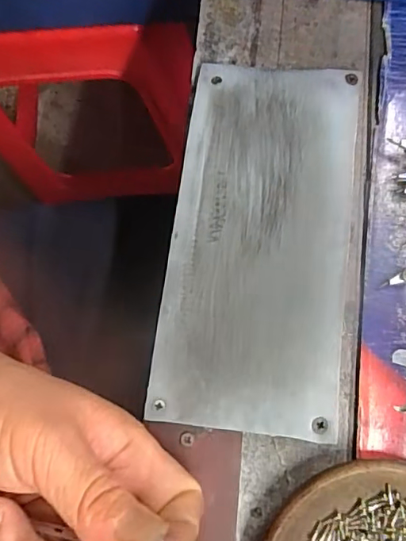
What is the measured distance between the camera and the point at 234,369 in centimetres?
25.5

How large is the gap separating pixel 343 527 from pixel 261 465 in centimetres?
4.7

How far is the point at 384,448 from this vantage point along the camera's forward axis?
244mm

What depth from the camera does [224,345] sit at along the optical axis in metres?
0.258

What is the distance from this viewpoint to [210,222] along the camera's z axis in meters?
0.271

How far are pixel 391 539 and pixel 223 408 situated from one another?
0.322ft

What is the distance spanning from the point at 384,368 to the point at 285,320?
5.6 cm

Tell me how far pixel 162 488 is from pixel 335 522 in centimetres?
8.3

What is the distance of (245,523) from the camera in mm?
248

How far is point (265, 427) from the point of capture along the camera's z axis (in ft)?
0.810

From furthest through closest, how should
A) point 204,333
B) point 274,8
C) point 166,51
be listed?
1. point 166,51
2. point 274,8
3. point 204,333

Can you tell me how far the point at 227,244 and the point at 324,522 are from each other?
143 millimetres

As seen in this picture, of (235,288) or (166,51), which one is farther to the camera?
(166,51)

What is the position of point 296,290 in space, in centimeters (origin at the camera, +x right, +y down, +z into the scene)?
(5.1, 1.1, 25.8)

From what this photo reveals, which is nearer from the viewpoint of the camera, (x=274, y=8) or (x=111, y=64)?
(x=274, y=8)

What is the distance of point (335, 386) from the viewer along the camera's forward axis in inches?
9.70

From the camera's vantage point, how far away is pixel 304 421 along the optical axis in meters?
0.245

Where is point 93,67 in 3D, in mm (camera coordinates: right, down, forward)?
(-113, -220, 556)

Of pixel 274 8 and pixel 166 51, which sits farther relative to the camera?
pixel 166 51

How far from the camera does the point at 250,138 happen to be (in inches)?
10.90

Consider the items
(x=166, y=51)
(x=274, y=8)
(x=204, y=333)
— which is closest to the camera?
(x=204, y=333)

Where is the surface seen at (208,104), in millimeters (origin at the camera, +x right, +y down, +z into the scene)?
(6, -95, 285)

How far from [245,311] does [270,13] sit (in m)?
0.183
